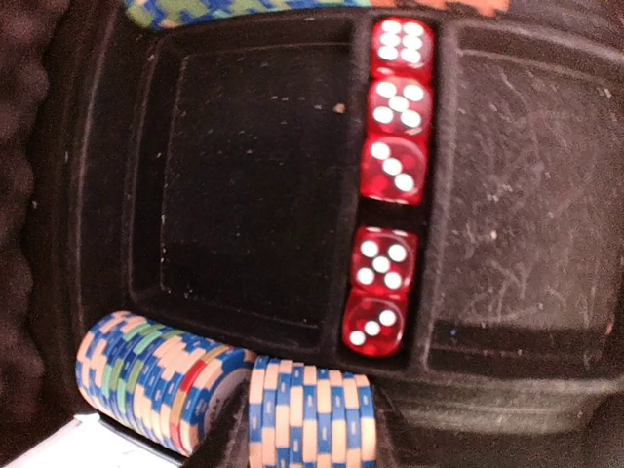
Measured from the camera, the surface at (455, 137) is 3.5 in away.
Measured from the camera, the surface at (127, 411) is 3.1 in away.
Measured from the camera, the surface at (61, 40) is 3.2 in away.
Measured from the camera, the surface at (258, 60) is 4.0 in away.
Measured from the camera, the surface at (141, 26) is 3.6 in away.
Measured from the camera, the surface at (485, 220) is 3.4 in away.
